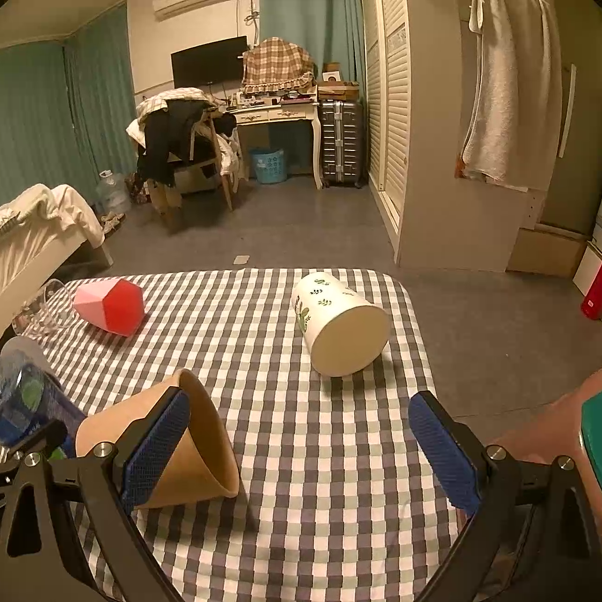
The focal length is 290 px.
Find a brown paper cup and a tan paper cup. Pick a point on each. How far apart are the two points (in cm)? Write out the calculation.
Brown paper cup: pixel (201, 469), depth ~ 12.5 cm
Tan paper cup: pixel (345, 331), depth ~ 21.6 cm
Difference in the image plane ~ 10.8 cm
Depth difference = 21.6 - 12.5 = 9.1 cm
Straight-line distance = sqrt(difference in the image plane**2 + depth difference**2) = sqrt(10.8**2 + 9.1**2) = 14.1 cm
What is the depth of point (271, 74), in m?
1.724
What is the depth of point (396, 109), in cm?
120.1
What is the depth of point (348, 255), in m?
1.378
